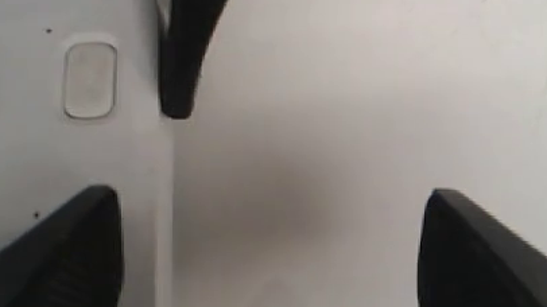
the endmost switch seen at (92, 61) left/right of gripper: left
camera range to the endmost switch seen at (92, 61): 156 mm
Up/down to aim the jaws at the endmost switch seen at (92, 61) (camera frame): up
